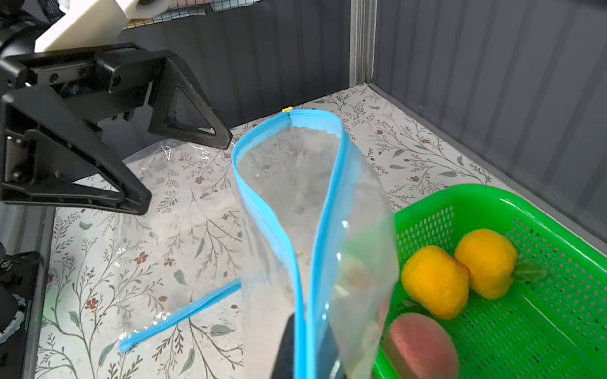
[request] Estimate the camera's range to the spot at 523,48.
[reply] 47.4 cm
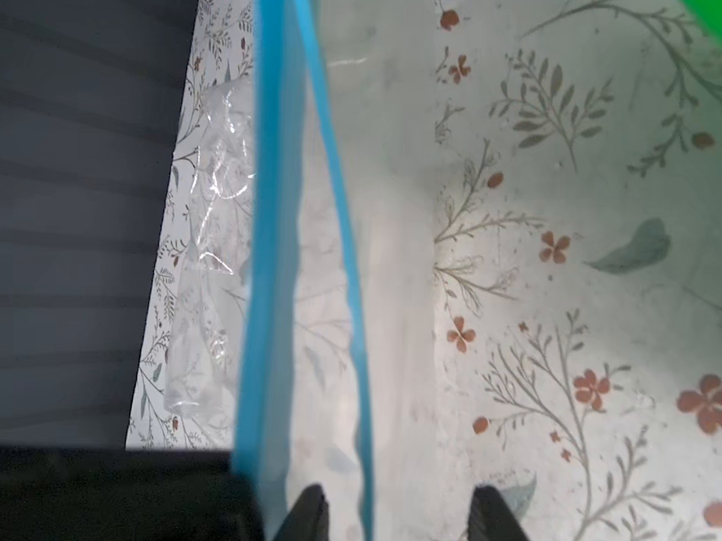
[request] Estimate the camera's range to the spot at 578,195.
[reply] 16.2 cm
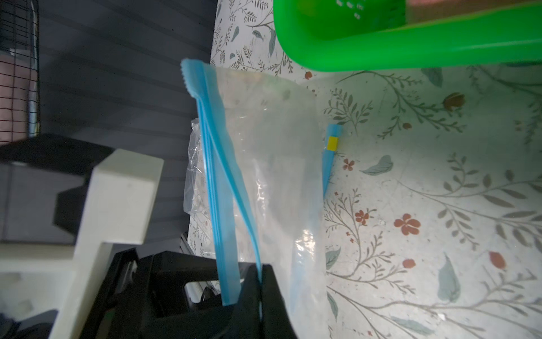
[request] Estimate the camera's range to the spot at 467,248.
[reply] 13.0 cm
